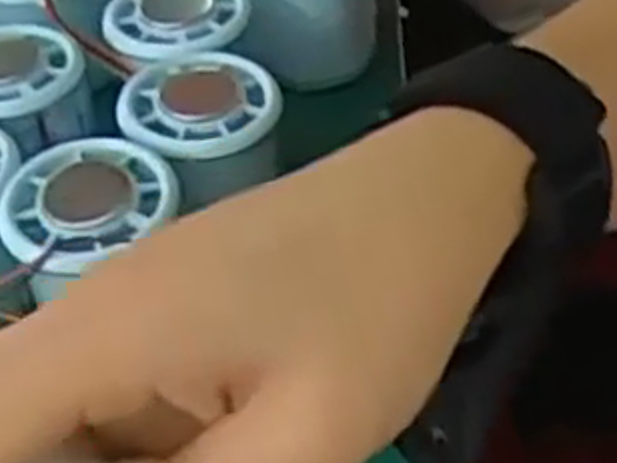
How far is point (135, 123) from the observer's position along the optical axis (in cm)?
44.4

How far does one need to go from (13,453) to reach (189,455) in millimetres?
36

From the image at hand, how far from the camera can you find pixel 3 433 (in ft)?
0.774

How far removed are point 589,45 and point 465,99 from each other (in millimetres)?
46

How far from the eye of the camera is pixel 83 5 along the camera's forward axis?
52.2cm

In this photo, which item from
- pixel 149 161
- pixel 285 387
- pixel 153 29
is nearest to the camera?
pixel 285 387

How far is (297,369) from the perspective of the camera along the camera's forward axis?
248 millimetres

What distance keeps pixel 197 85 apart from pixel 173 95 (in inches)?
0.42

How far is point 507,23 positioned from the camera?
73.7cm

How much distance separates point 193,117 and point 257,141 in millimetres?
24

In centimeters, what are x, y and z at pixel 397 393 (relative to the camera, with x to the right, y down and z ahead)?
(1.8, 3.3, 25.8)

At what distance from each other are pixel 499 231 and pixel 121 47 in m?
0.256

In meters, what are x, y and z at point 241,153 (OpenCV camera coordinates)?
(-0.023, -0.027, 0.438)

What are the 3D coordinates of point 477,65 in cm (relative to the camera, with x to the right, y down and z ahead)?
(3.9, -3.8, 28.5)

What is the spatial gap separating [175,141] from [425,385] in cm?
19.9

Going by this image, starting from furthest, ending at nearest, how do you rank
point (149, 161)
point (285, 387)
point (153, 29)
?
point (153, 29) > point (149, 161) > point (285, 387)

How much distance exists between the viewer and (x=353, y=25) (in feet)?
1.712

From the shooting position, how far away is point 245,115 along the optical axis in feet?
1.461

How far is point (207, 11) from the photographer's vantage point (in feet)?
1.643

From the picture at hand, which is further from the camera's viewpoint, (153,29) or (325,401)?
(153,29)

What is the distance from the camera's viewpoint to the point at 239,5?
49.9 cm
